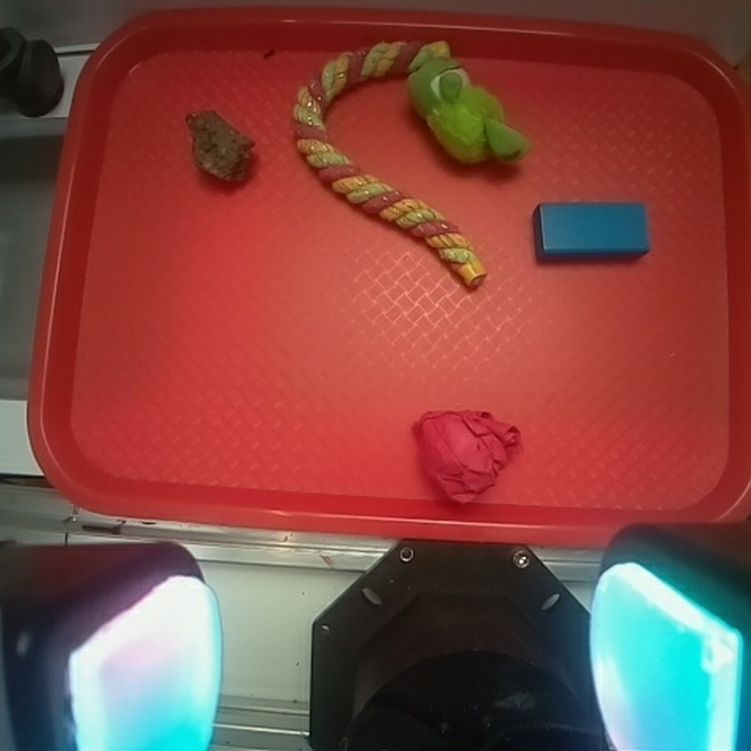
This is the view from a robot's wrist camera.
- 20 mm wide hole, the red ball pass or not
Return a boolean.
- false
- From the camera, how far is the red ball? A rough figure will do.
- 254 mm
